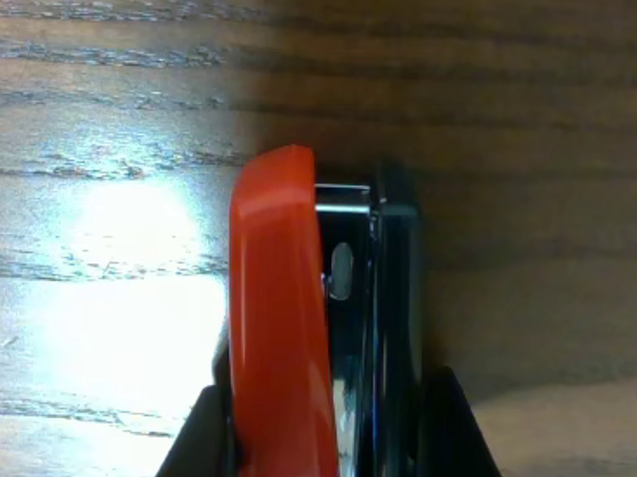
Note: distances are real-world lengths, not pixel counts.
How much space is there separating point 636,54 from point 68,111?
79 mm

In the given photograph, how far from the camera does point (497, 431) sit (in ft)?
0.344

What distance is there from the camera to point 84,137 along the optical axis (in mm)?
81

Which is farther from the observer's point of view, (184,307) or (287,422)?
(184,307)

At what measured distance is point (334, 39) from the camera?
7.4 centimetres

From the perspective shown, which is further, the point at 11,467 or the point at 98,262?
the point at 11,467

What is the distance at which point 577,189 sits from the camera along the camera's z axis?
0.083 m

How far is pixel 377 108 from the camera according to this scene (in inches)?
3.08

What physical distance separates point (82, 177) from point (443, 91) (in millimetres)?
54

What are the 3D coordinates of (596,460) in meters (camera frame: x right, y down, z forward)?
(0.053, 0.042, 0.108)

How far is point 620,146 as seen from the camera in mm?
80

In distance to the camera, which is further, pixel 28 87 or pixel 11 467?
pixel 11 467

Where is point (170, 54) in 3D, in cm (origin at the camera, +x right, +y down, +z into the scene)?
(-2.0, -2.5, 7.6)

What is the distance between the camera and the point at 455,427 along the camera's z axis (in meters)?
0.064

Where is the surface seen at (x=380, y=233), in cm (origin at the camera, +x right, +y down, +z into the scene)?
(0.8, -0.1, 7.0)

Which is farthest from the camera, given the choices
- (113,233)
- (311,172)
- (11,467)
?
(11,467)

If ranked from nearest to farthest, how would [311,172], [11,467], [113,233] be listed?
[311,172] → [113,233] → [11,467]

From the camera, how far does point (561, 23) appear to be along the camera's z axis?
73 millimetres

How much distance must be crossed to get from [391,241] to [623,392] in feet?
0.198

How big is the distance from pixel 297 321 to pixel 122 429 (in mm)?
60

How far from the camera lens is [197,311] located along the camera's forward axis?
0.310ft

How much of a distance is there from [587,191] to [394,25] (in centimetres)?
3.8
